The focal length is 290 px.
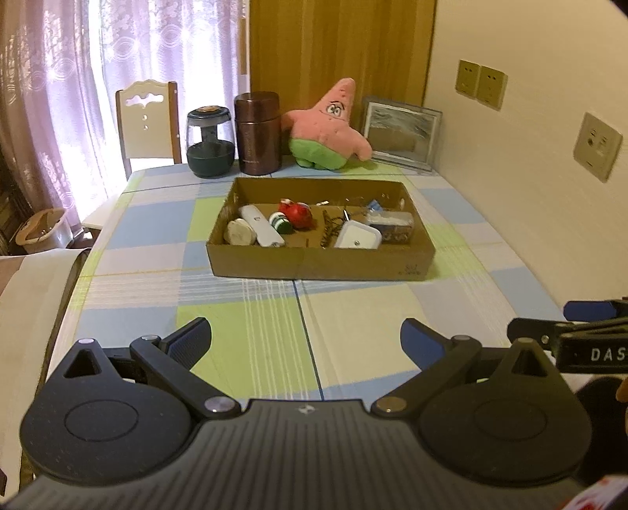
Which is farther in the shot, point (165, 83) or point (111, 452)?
point (165, 83)

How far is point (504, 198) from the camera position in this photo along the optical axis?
520 mm

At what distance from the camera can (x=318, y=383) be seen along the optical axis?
0.319 metres

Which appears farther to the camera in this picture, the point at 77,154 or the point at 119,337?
the point at 77,154

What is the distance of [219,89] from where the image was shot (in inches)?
52.31

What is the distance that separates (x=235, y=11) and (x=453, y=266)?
58.41 inches

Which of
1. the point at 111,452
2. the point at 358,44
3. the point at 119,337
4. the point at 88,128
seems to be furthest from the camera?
the point at 88,128

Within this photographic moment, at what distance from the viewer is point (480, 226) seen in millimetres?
563

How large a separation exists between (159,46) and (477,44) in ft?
4.550

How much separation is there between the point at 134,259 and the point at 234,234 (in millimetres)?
192

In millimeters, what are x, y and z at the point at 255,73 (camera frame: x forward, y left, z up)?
(624, 124, 433)

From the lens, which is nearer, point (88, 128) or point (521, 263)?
point (521, 263)

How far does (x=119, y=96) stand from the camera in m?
1.063

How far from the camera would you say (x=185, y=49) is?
1.155m

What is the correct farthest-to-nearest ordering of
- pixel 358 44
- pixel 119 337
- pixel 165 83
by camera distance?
pixel 165 83, pixel 358 44, pixel 119 337

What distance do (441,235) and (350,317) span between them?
0.279 m

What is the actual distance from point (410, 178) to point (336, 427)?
29.16 inches

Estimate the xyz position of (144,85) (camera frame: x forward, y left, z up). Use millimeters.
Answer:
(1029, 733, 745)

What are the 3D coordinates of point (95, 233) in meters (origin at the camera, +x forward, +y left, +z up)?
(1.132, 0.995, 0.077)

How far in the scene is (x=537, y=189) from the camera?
42.3cm

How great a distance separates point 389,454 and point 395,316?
0.370 meters

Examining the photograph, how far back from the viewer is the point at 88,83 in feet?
3.429

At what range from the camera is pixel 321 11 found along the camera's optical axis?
21.24 inches
